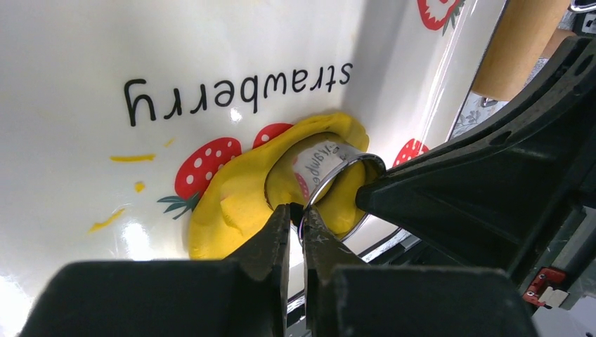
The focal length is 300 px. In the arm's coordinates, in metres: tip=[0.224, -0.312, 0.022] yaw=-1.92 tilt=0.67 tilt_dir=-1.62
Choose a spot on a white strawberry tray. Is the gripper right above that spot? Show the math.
White strawberry tray: at (125, 70)
Spot straight below the gripper: (279, 194)
Error right in the picture ~ -0.048 m
Error up in the picture ~ 0.074 m
Picture right, in the arm's axes = (cos(yaw), sin(yaw)) = (cos(-1.92), sin(-1.92)) = (-0.342, -0.940)
Picture up, in the arm's axes = (-sin(yaw), cos(yaw)) = (0.940, -0.342)
Move = error right * picture right + error up * picture up = -0.048 * (-0.342, -0.940) + 0.074 * (0.940, -0.342) = (0.086, 0.020) m
Target = tip + move = (0.224, -0.312) + (0.086, 0.020) = (0.310, -0.292) m
Length of the move = sqrt(0.086**2 + 0.020**2) = 0.088 m
Lined up (within 0.02 m)? 0.088 >= 0.02, so no
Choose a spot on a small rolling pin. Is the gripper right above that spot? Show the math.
Small rolling pin: at (530, 19)
Spot straight below the gripper: (279, 194)
Error right in the picture ~ 0.200 m
Error up in the picture ~ 0.060 m
Picture right, in the arm's axes = (cos(yaw), sin(yaw)) = (cos(-1.92), sin(-1.92)) = (-0.342, -0.940)
Picture up, in the arm's axes = (-sin(yaw), cos(yaw)) = (0.940, -0.342)
Move = error right * picture right + error up * picture up = 0.200 * (-0.342, -0.940) + 0.060 * (0.940, -0.342) = (-0.012, -0.209) m
Target = tip + move = (0.224, -0.312) + (-0.012, -0.209) = (0.212, -0.521) m
Length of the move = sqrt((-0.012)**2 + (-0.209)**2) = 0.209 m
Lined up (within 0.02 m)? 0.209 >= 0.02, so no
